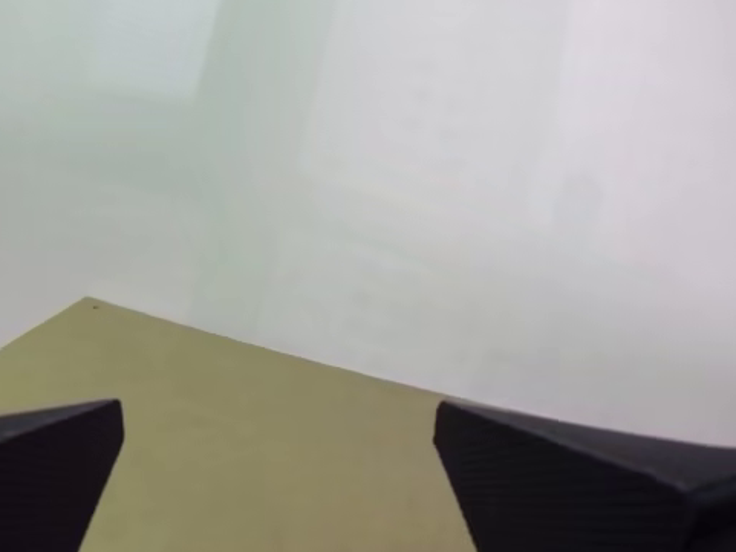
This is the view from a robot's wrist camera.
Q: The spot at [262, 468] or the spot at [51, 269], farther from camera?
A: The spot at [51, 269]
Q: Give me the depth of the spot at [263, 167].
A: ~54.7 centimeters
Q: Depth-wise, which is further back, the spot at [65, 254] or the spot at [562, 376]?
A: The spot at [562, 376]
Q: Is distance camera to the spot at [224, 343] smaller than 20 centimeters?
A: No
